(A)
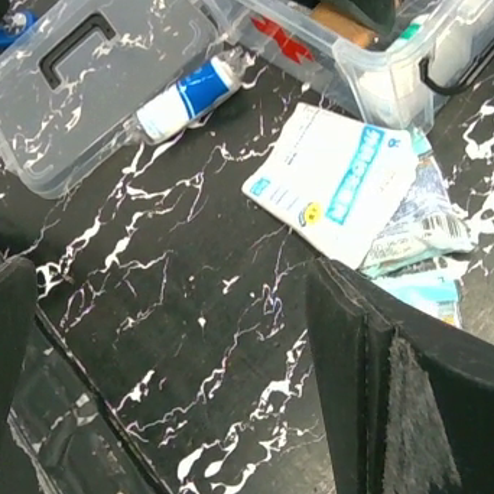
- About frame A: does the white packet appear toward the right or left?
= right
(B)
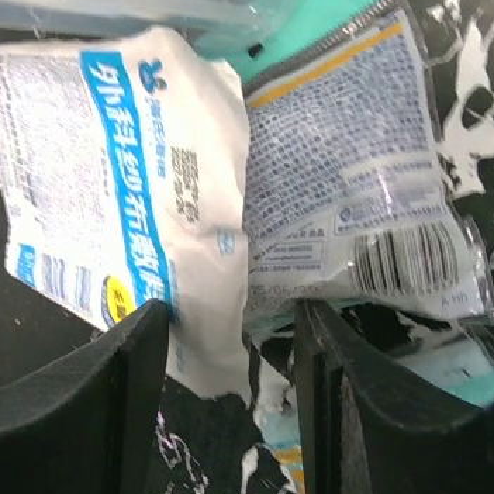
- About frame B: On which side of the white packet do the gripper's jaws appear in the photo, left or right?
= left
